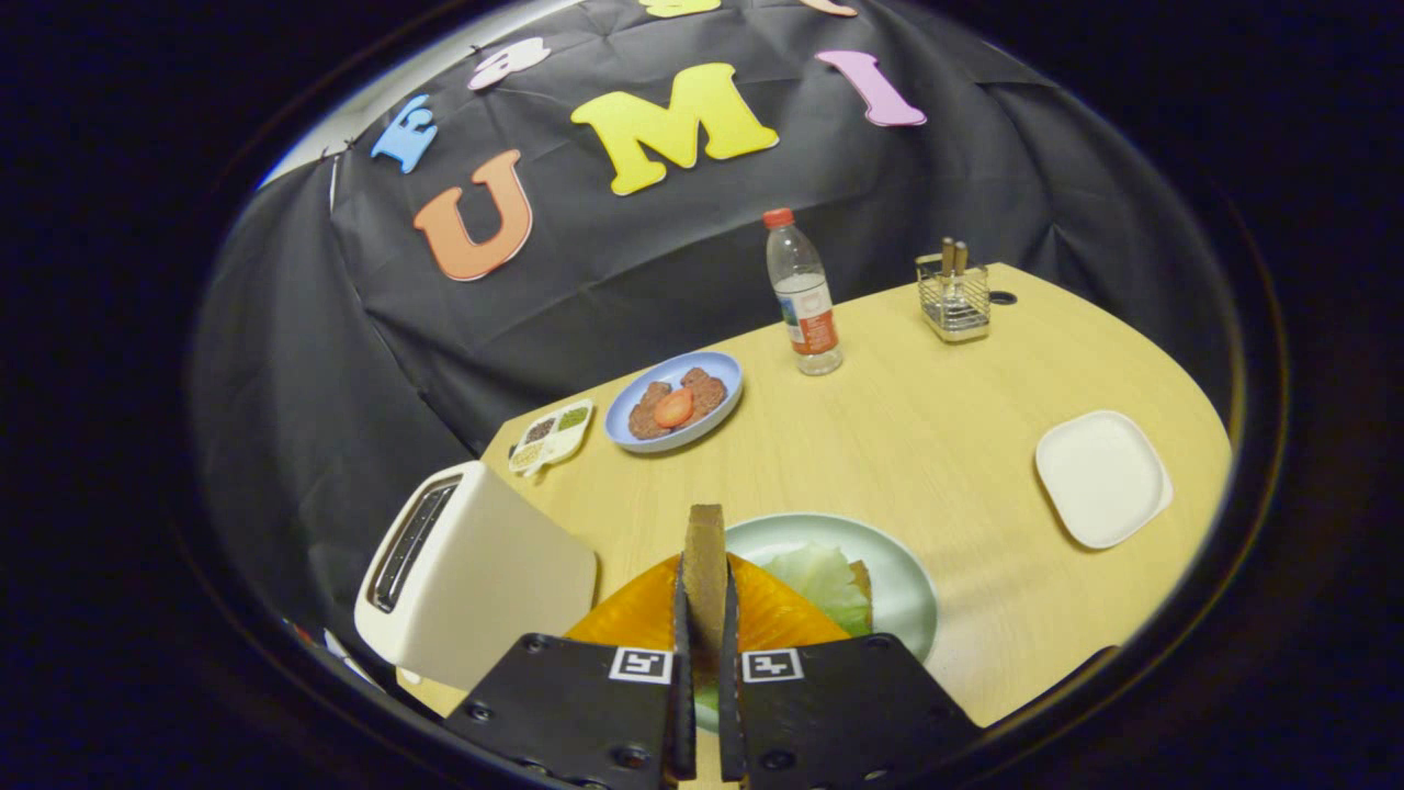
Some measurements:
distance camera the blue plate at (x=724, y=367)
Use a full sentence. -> From the viewpoint of this photo, the blue plate at (x=724, y=367) is 0.52 meters away.
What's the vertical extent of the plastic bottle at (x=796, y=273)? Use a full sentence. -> As it sits, the plastic bottle at (x=796, y=273) is 0.23 meters tall.
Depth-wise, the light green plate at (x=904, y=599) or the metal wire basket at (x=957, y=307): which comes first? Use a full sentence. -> Looking at the light green plate at (x=904, y=599) and the metal wire basket at (x=957, y=307), what sits nearer the lens is the light green plate.
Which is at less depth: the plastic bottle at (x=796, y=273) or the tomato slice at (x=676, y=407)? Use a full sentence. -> Of the plastic bottle at (x=796, y=273) and the tomato slice at (x=676, y=407), the one in front from the camera's view is the plastic bottle.
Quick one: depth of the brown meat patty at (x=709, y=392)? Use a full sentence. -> Looking through the camera, the brown meat patty at (x=709, y=392) is about 0.48 meters away.
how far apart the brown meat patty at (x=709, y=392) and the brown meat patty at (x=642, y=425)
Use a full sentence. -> Measured point to point, the brown meat patty at (x=709, y=392) and the brown meat patty at (x=642, y=425) are 0.10 meters apart.
